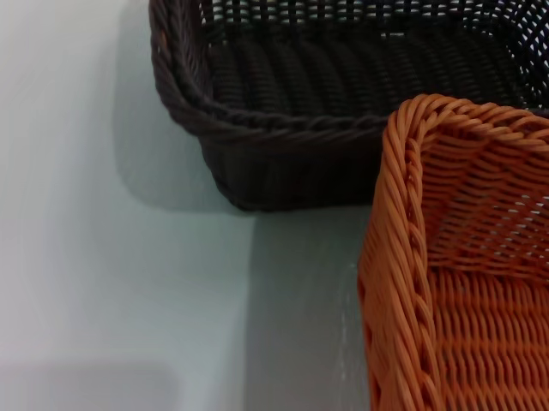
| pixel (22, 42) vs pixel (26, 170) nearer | pixel (26, 170) |
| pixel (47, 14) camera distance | 393 mm |
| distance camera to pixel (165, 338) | 285 mm |
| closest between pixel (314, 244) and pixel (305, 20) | pixel (314, 244) |
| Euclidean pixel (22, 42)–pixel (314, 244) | 252 mm |
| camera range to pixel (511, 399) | 283 mm |
